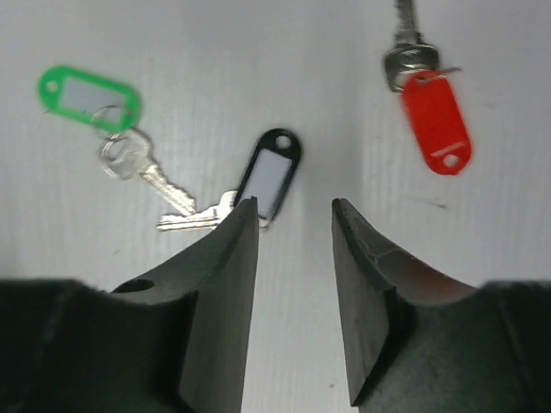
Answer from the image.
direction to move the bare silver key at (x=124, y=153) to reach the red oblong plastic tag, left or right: right
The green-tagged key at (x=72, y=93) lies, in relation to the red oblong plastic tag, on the left side of it in the image.
